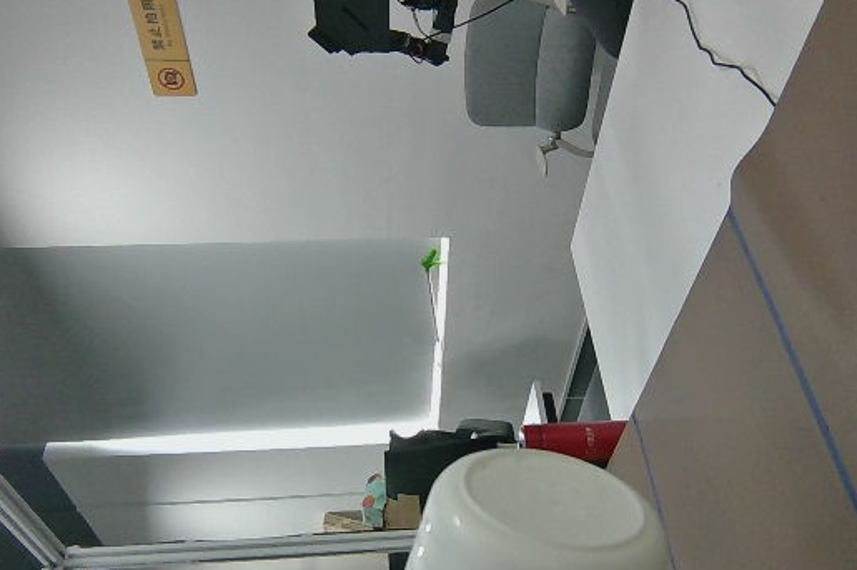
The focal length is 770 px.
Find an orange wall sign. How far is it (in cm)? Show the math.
Position in the image: (168, 44)
Edges: (139, 45), (183, 36)
Size in the image = √((183 − 139)² + (45 − 36)²) = 45 px
Real size ≈ 15.4 cm
Distance = focal length × real size ÷ size in the image = 770 × 15.4 ÷ 45 = 263.5 cm
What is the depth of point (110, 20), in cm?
251.2
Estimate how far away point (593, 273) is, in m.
1.62
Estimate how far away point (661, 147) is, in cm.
122.8
